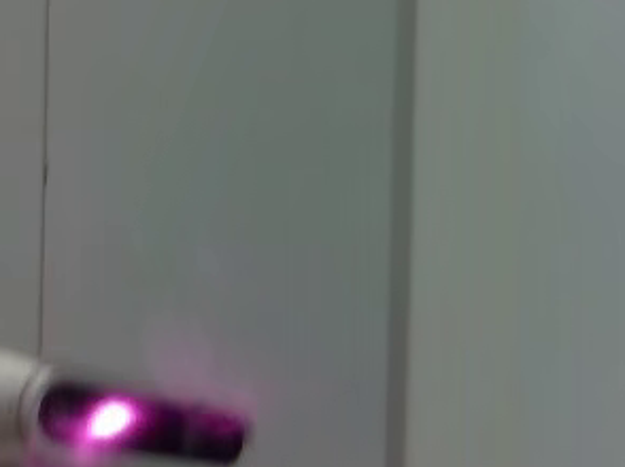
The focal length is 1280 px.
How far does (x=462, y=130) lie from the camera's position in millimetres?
1182

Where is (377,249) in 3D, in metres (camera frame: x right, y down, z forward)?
(0.070, 0.017, 1.393)

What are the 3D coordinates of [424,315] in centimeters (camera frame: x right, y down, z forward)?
(11.4, 8.4, 131.0)

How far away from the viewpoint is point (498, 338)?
1.07 m

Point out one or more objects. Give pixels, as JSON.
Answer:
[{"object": "lit lamp", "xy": [107, 425]}]

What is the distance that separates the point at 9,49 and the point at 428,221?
46.4 cm

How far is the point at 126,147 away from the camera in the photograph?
1.36 metres

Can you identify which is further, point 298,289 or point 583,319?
point 298,289

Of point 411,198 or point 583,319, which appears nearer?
point 583,319

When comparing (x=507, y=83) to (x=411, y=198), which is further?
(x=411, y=198)

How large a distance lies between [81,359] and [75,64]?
0.31 metres

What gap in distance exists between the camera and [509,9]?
1052mm

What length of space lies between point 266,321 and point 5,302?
266 mm

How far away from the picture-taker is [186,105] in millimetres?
1369

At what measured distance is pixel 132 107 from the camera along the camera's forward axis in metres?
1.36

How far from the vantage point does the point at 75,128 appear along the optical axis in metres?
1.35

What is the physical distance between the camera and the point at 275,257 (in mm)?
1380

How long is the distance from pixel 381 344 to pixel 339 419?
0.09 meters
